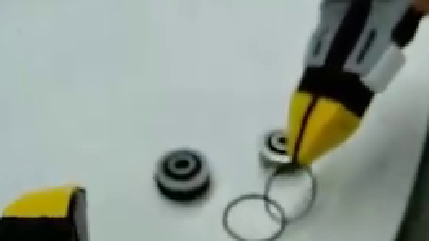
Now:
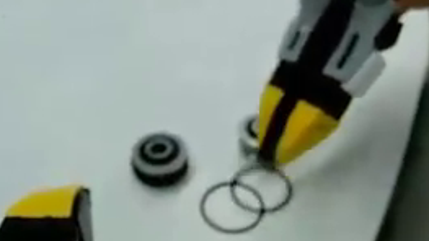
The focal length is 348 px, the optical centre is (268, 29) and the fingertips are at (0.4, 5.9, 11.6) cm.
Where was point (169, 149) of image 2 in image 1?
[191, 165]
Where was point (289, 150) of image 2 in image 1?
[311, 147]
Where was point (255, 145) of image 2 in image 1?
[275, 158]
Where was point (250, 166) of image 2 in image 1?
[270, 180]
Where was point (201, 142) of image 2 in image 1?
[222, 157]
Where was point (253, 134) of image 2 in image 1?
[273, 148]
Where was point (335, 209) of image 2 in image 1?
[354, 220]
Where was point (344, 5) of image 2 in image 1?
[363, 6]
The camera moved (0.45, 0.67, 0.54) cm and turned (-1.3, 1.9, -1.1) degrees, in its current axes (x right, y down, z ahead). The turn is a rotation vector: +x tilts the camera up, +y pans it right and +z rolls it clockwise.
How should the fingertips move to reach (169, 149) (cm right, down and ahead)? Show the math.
Same point in image 1: (191, 165)
Lens distortion: too large to triangulate
Estimated depth ≈ 23.5 cm
Right of the camera ≈ -7.2 cm
Down from the camera ≈ 8.8 cm
From the fingertips = (right, down, depth) − fingertips = (-7.2, 8.8, 23.5) − (0.4, 5.9, 11.6) = (-7.6, 2.9, 11.9) cm
Between the fingers? no
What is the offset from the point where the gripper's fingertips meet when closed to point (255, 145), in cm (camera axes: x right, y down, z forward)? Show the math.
Same point in image 1: (275, 158)
Lens distortion: small
With the camera's turn undone = (275, 158) rotated by (1.3, -1.9, 1.1) degrees = (261, 149)
Disparity in x = 261 − 255 = 6 px, too small to triangulate
Estimated depth ≈ 25.4 cm
Right of the camera ≈ -1.0 cm
Down from the camera ≈ 8.9 cm
From the fingertips = (right, down, depth) − fingertips = (-1.0, 8.9, 25.4) − (0.4, 5.9, 11.6) = (-1.4, 3.0, 13.8) cm
Between the fingers? no
